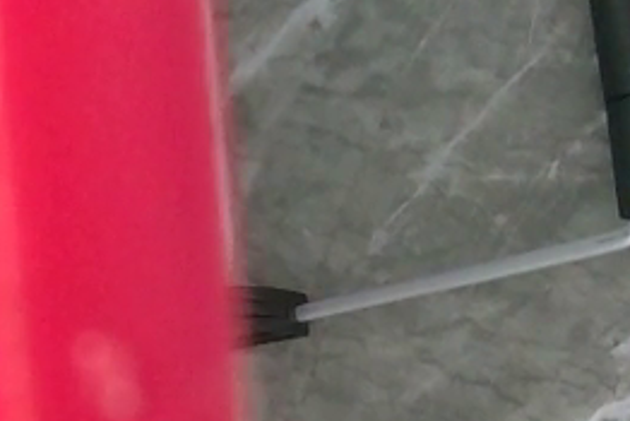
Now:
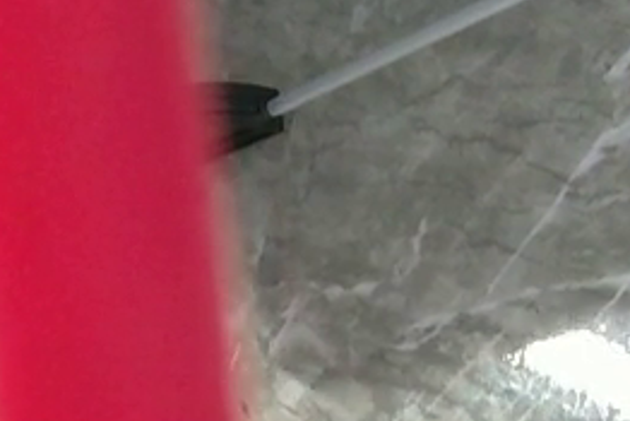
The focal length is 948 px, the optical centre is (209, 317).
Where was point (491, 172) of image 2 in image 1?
[491, 416]
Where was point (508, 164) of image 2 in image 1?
[509, 413]
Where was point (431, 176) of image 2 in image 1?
[431, 408]
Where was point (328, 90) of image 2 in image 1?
[338, 302]
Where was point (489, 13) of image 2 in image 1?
[506, 265]
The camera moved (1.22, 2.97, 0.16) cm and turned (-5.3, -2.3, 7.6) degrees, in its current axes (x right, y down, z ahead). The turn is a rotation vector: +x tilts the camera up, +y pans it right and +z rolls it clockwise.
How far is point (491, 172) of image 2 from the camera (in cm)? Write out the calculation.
In image 1: (491, 416)
Lens distortion: small
Corrected for the turn = (491, 416) rotated by (5.3, 2.3, -7.6) degrees = (537, 288)
Shift in y = 288 - 172 = 116 px
Pixels from centre = 288 - 317 = -29 px
Depth = (focal length * move down - pixels from centre * move ahead) / shift = (948 * 2.97 - (-29) * 0.16) / 116 = (2815.56 - (-4.64)) / 116 = 2820.2 / 116 = 24.3 cm
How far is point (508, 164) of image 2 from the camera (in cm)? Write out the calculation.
In image 1: (509, 413)
Lens distortion: small
Corrected for the turn = (509, 413) rotated by (5.3, 2.3, -7.6) degrees = (555, 283)
Shift in y = 283 - 164 = 119 px
Pixels from centre = 283 - 317 = -34 px
Depth = (focal length * move down - pixels from centre * move ahead) / shift = (948 * 2.97 - (-34) * 0.16) / 119 = (2815.56 - (-5.44)) / 119 = 2821 / 119 = 23.7 cm
